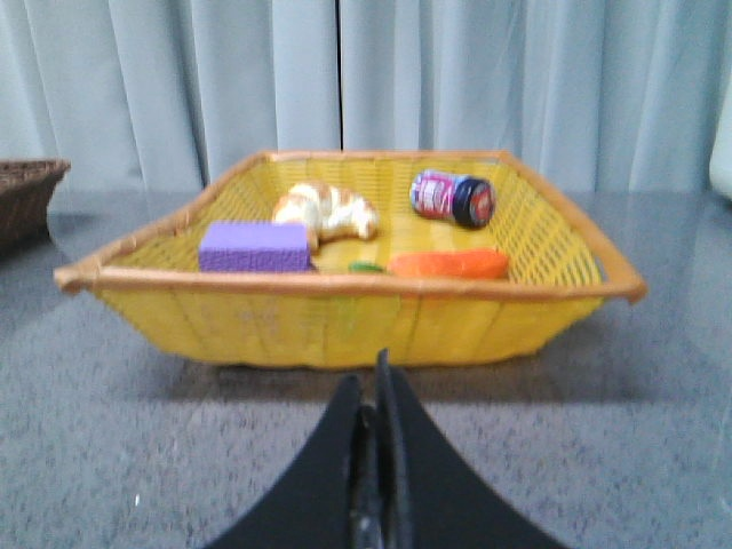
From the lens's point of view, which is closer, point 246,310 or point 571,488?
point 571,488

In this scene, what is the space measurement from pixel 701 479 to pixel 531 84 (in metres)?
0.575

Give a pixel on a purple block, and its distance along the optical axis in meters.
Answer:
[254,245], 0.322 meters

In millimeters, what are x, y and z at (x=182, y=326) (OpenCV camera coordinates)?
(-93, 34, 292)

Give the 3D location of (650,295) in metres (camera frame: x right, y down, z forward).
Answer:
(0.216, 0.026, 0.425)

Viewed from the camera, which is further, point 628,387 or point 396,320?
point 628,387

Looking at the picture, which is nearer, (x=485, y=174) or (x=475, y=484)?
(x=475, y=484)

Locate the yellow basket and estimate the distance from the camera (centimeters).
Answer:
(343, 315), 28.1 centimeters

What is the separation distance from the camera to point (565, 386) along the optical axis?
0.315 m

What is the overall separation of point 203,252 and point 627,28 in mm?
616

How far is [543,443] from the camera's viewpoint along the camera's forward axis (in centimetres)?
27.0

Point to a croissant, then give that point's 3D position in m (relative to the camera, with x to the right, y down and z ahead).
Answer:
[326,211], at (-0.033, -0.047, 0.526)

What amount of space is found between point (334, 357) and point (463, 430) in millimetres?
77

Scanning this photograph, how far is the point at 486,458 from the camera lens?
261 mm

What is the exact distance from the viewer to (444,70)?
70.4cm

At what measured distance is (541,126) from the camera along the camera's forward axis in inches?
28.66

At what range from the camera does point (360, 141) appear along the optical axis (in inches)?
29.60

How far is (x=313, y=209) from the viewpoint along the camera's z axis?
20.28 inches

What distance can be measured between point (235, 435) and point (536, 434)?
149mm

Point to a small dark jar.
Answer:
(452, 197)

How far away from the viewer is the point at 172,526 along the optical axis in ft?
0.747
